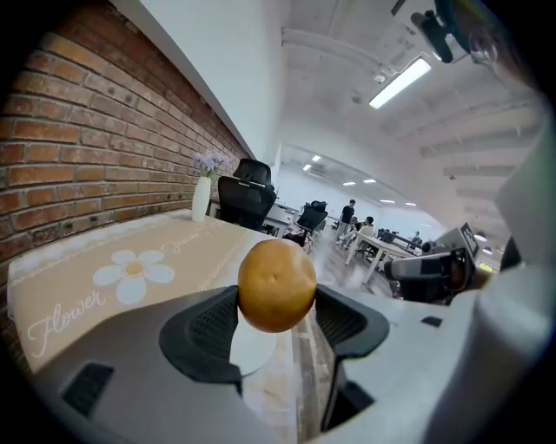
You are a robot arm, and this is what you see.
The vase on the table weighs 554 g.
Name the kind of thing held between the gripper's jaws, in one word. Fruit
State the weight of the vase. 554 g
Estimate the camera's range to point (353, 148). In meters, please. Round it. 2.6 m.
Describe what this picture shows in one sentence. A robot gripper holds a round, orange-brown object above a table with a floral cloth, beside a brick wall in a large room with office chairs and people in the background.
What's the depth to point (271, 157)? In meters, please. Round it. 2.7 m.
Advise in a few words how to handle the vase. Grip gently and keep it upright.
